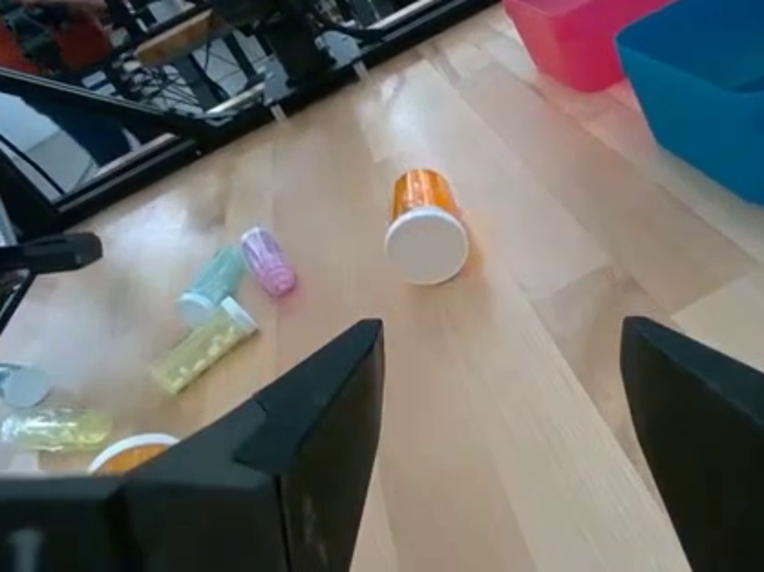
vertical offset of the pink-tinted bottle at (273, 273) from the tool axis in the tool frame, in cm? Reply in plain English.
The up/down offset of the pink-tinted bottle at (273, 273) from the tool axis, in gripper coordinates, is 9.9cm down.
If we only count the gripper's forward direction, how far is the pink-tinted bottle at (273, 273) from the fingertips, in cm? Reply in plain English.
Moving straight along its axis, the tool tip reaches the level of the pink-tinted bottle at (273, 273) after 26.3cm.
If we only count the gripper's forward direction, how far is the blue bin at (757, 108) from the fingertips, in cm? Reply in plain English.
Moving straight along its axis, the tool tip reaches the level of the blue bin at (757, 108) after 15.4cm.
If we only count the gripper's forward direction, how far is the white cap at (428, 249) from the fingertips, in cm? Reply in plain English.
Moving straight along its axis, the tool tip reaches the level of the white cap at (428, 249) after 20.4cm.
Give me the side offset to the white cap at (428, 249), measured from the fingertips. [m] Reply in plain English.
The side-to-side move that centers the gripper on the white cap at (428, 249) is 0.027m left.
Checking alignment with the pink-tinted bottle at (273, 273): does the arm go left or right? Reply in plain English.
To bring the tool in line with the pink-tinted bottle at (273, 273), nudge it left.
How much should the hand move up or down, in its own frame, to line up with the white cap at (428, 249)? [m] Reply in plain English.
The TCP, moving up or down in the gripper frame to center on the white cap at (428, 249), needs to go 0.060m down.
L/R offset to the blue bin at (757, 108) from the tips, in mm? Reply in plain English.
Measured left/right from the fingertips, the blue bin at (757, 108) sits 114mm right.
